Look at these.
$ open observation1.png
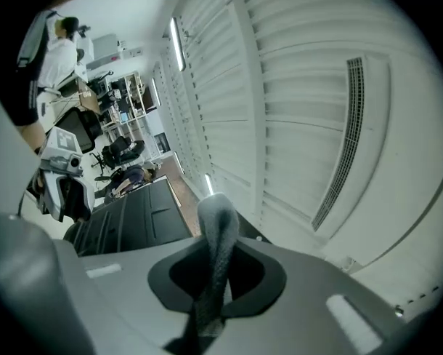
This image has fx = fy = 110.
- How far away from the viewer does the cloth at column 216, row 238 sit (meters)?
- about 0.08 m
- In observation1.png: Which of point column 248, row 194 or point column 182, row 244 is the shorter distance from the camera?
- point column 182, row 244
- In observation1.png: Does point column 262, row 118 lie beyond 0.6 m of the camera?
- yep
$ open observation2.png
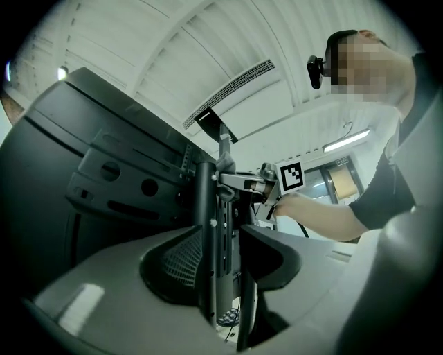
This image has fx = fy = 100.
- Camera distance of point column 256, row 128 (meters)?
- about 1.43 m
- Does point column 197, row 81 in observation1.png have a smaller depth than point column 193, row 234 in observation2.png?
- nope
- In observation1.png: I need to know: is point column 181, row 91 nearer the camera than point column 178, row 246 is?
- nope
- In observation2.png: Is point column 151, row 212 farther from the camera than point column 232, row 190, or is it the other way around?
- point column 232, row 190
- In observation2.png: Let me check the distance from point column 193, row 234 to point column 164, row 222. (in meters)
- about 0.11 m
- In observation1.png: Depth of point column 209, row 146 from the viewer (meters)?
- about 2.71 m
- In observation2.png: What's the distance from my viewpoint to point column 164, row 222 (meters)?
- about 0.16 m
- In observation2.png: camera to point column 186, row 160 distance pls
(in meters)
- about 0.31 m
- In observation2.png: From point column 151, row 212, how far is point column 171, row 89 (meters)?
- about 1.69 m
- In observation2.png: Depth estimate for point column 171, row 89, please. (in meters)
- about 1.13 m
